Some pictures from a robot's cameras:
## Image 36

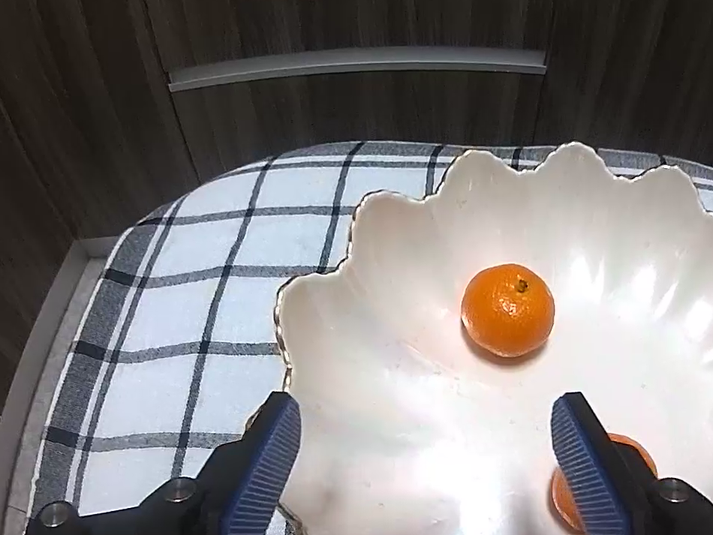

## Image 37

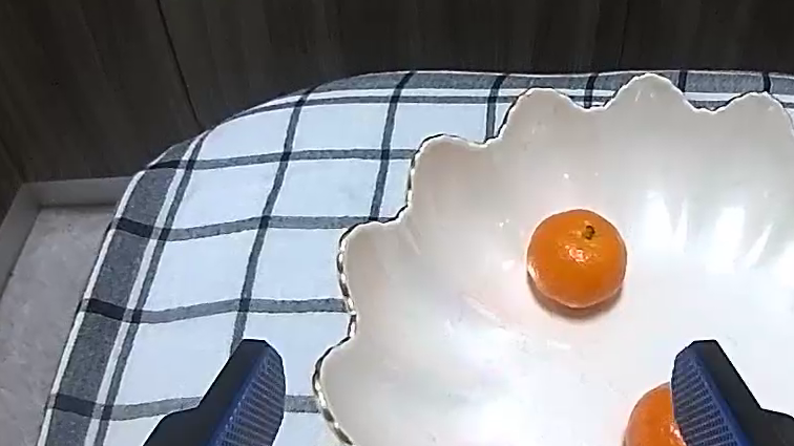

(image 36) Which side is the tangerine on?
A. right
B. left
A.

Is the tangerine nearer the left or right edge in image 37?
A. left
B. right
B.

